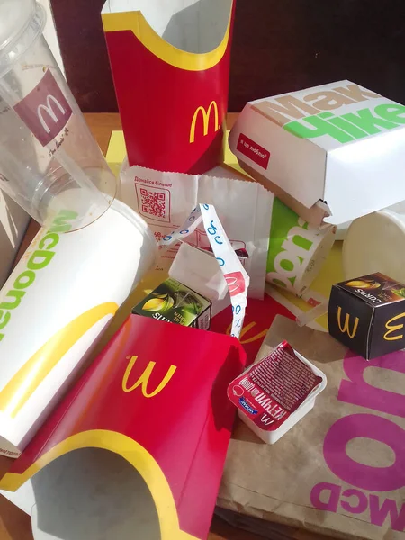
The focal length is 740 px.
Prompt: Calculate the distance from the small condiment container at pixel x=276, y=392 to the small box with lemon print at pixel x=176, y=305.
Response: That's roughly 110 mm.

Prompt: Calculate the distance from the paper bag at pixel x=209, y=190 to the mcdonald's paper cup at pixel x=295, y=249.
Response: That's roughly 89 mm.

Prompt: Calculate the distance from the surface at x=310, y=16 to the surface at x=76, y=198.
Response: That's roughly 371 mm.

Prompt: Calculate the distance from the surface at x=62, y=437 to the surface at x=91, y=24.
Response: That's roughly 505 mm.

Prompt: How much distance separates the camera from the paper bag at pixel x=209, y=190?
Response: About 629 mm.

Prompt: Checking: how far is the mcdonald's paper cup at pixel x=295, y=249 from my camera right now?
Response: 633 mm or so.

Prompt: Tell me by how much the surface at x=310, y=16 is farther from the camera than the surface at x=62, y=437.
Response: The surface at x=310, y=16 sits 314 mm further back.

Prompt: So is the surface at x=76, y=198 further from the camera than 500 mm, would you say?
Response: yes

